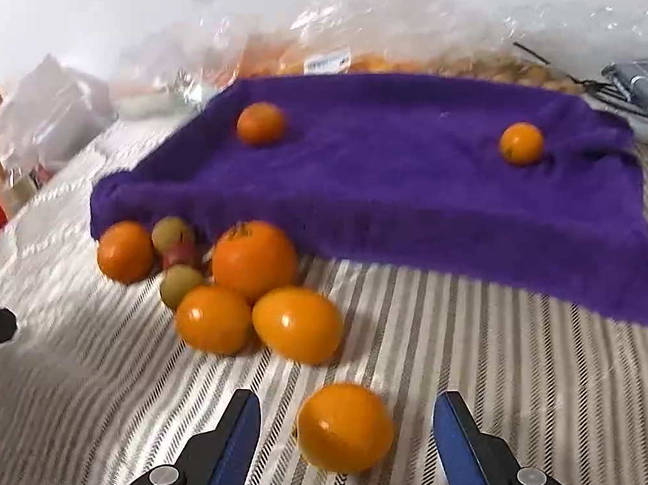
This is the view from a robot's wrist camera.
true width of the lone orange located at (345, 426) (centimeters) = 3.4
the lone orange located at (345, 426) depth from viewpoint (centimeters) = 12.7
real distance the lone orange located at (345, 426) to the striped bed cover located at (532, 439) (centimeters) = 7.5
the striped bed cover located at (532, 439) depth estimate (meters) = 0.137
